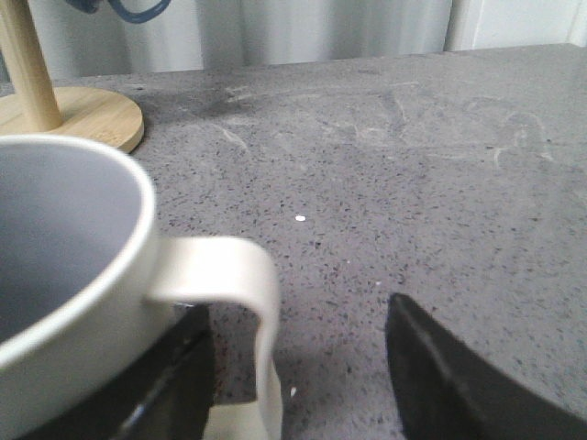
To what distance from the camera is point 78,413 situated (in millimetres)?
72

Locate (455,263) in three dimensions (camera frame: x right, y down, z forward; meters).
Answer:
(0.071, 0.024, 0.203)

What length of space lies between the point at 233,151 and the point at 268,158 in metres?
0.025

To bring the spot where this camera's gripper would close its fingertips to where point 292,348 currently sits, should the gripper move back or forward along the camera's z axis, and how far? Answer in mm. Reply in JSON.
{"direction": "forward", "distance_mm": 48}

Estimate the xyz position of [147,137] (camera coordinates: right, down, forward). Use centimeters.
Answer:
(-10.0, -4.9, 30.2)

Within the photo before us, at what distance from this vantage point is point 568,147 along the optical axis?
28.7 cm

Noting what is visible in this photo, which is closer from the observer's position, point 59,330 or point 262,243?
point 59,330

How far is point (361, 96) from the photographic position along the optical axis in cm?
35.7

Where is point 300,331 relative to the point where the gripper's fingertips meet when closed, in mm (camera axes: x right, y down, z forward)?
(0, 15, 55)

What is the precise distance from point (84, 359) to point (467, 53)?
45.2cm

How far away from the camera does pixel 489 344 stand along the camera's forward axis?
167mm

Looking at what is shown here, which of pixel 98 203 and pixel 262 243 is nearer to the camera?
pixel 98 203

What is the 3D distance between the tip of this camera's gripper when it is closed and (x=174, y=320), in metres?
0.033

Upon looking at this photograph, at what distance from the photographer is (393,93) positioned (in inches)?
14.17

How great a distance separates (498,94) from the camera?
14.05 inches

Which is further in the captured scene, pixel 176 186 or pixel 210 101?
pixel 210 101

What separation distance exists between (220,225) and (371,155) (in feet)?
0.362

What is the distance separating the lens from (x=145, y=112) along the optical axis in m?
0.334

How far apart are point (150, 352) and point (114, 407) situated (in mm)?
17

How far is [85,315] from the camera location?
6.8cm

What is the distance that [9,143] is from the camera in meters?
0.097

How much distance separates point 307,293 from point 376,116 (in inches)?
7.15

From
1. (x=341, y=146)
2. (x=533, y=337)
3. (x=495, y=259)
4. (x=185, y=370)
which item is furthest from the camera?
(x=341, y=146)

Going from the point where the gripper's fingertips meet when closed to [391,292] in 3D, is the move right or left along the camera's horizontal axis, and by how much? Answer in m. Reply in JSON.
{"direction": "right", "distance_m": 0.039}

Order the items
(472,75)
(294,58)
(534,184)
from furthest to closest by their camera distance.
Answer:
(294,58) > (472,75) > (534,184)

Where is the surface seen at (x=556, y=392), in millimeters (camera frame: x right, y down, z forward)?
(86, 61, 151)
